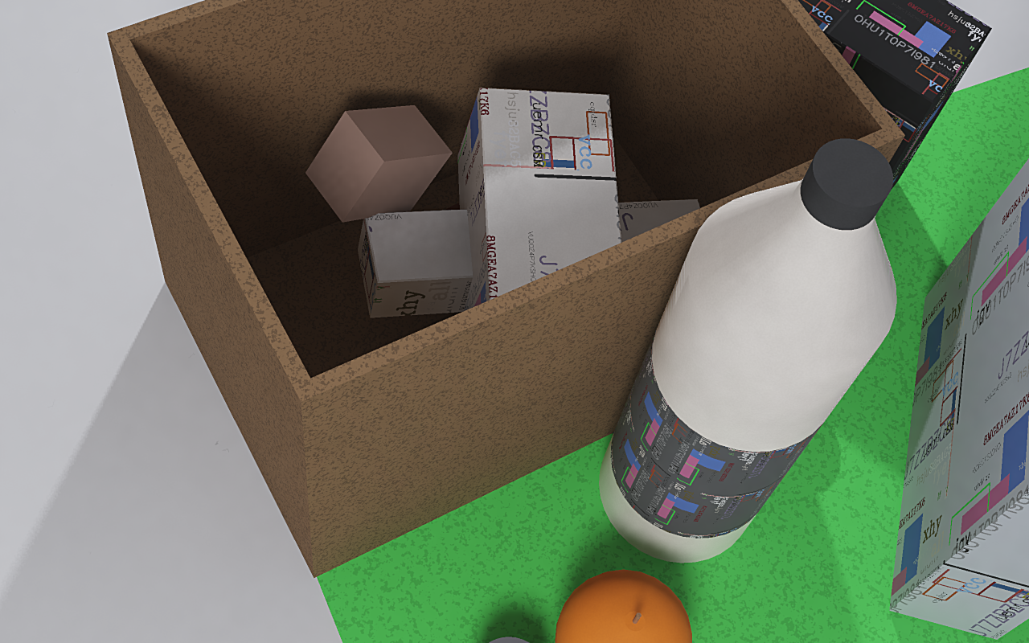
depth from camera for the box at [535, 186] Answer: About 69.8 cm
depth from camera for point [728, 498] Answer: About 67.2 cm
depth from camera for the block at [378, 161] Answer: About 69.0 cm
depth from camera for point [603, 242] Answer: About 69.3 cm
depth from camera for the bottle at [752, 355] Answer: About 55.2 cm
